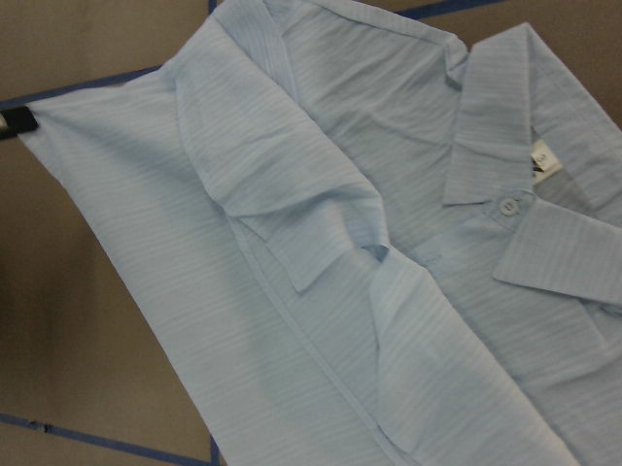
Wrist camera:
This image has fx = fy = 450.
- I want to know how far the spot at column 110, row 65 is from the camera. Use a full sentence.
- Relative to the camera, the spot at column 110, row 65 sits at a depth of 0.483 metres.
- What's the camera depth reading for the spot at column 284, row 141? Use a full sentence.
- The spot at column 284, row 141 sits 0.342 metres from the camera.
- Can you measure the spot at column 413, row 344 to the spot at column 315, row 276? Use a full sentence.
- In the real scene, the spot at column 413, row 344 and the spot at column 315, row 276 are separated by 0.086 metres, point to point.
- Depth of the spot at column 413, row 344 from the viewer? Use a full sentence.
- The spot at column 413, row 344 is at a depth of 0.311 metres.
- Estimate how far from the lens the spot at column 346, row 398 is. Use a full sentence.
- Along the camera's viewing axis, the spot at column 346, row 398 is 0.338 metres out.
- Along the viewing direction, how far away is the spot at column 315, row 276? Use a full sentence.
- The distance between the lens and the spot at column 315, row 276 is 0.341 metres.
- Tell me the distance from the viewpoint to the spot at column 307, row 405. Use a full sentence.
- The scene depth at the spot at column 307, row 405 is 0.347 metres.
